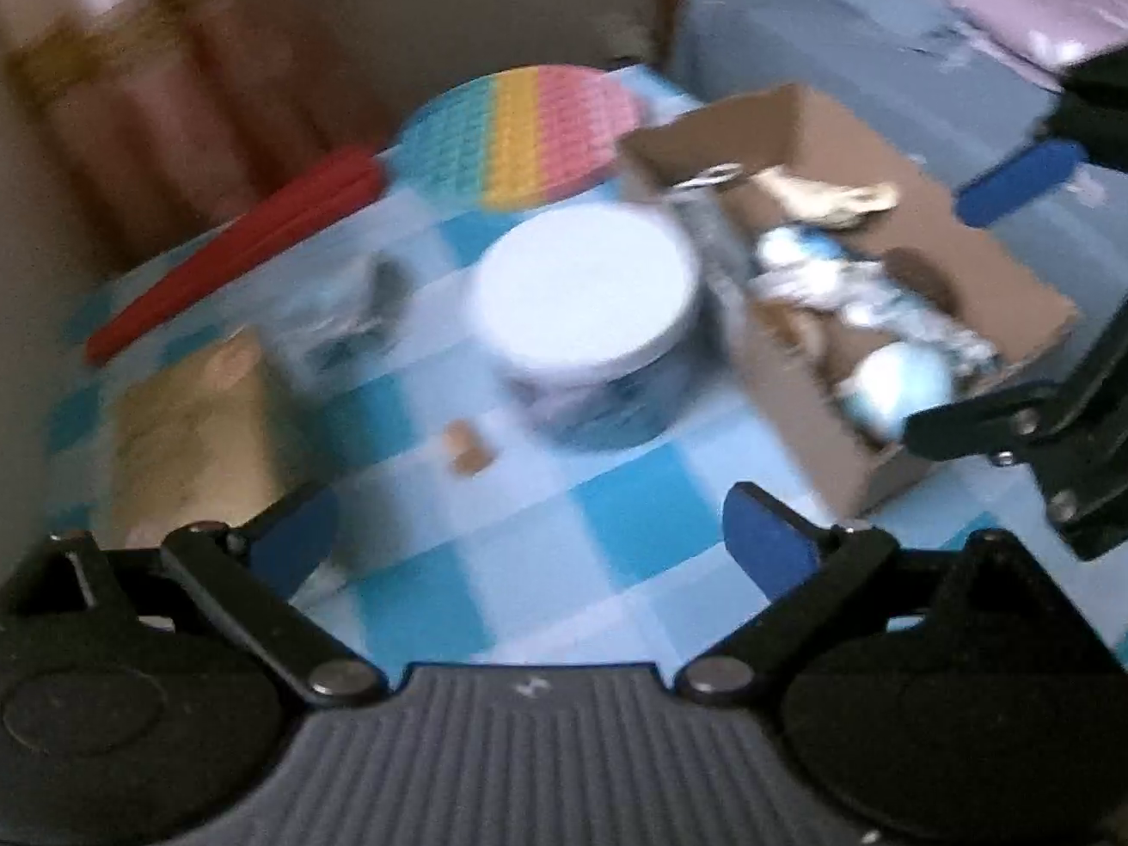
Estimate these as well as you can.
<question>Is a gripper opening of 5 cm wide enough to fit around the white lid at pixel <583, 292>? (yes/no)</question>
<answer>No</answer>
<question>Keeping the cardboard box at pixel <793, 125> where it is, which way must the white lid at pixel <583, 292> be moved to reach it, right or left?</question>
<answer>Right</answer>
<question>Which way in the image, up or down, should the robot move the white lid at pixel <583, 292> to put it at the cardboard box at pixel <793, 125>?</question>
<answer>Up</answer>
